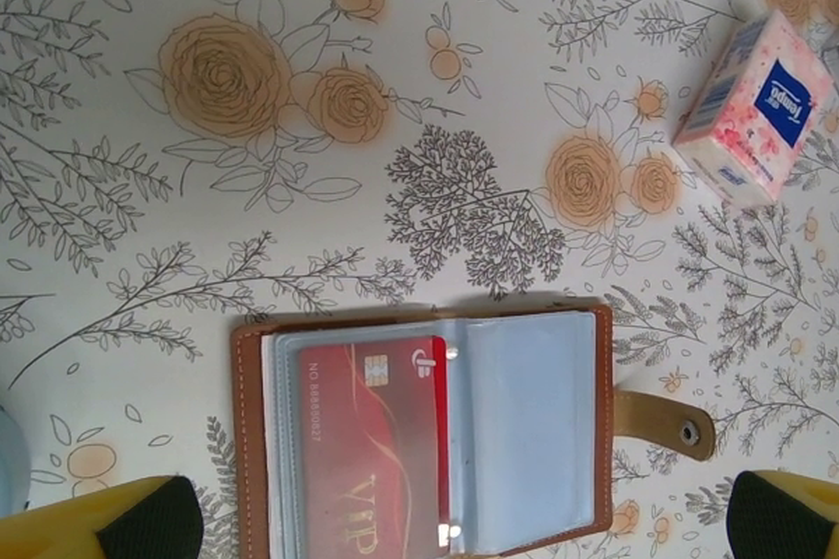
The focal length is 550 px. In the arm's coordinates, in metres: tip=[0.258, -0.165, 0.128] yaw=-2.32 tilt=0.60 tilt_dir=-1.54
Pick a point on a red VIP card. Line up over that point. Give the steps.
Red VIP card: pixel (372, 460)
Spot straight below the gripper: (329, 391)
Gap right in the image ≈ 0.015 m
Gap up in the image ≈ -0.027 m
Image right, in the arm's axes = (cos(yaw), sin(yaw)) = (cos(-2.32), sin(-2.32)) = (-0.681, -0.732)
Image up, in the arm's axes = (-sin(yaw), cos(yaw)) = (0.732, -0.681)
Move = gap right × image right + gap up × image up = 0.015 × (-0.681, -0.732) + (-0.027) × (0.732, -0.681) = (-0.030, 0.007) m
Goal = tip + move = (0.258, -0.165) + (-0.030, 0.007) = (0.228, -0.158) m
Length of the move = √((-0.030)² + 0.007²) = 0.031 m
Lined up before moving (within 0.02 m)? 0.031 ≥ 0.02, so no
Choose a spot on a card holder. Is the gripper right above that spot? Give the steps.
Card holder: pixel (418, 453)
Spot straight below the gripper: (329, 391)
Gap right in the image ≈ 0.033 m
Gap up in the image ≈ -0.027 m
Image right, in the arm's axes = (cos(yaw), sin(yaw)) = (cos(-2.32), sin(-2.32)) = (-0.681, -0.732)
Image up, in the arm's axes = (-sin(yaw), cos(yaw)) = (0.732, -0.681)
Move = gap right × image right + gap up × image up = 0.033 × (-0.681, -0.732) + (-0.027) × (0.732, -0.681) = (-0.042, -0.006) m
Goal = tip + move = (0.258, -0.165) + (-0.042, -0.006) = (0.216, -0.171) m
Length of the move = √((-0.042)² + (-0.006)²) = 0.042 m
Lined up (within 0.02 m)? 0.042 ≥ 0.02, so no
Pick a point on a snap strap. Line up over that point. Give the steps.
Snap strap: pixel (663, 424)
Spot straight below the gripper: (329, 391)
Gap right in the image ≈ 0.139 m
Gap up in the image ≈ -0.026 m
Image right, in the arm's axes = (cos(yaw), sin(yaw)) = (cos(-2.32), sin(-2.32)) = (-0.681, -0.732)
Image up, in the arm's axes = (-sin(yaw), cos(yaw)) = (0.732, -0.681)
Move = gap right × image right + gap up × image up = 0.139 × (-0.681, -0.732) + (-0.026) × (0.732, -0.681) = (-0.114, -0.084) m
Goal = tip + move = (0.258, -0.165) + (-0.114, -0.084) = (0.144, -0.249) m
Length of the move = √((-0.114)² + (-0.084)²) = 0.142 m
Lined up before moving (within 0.02 m)? 0.142 ≥ 0.02, so no
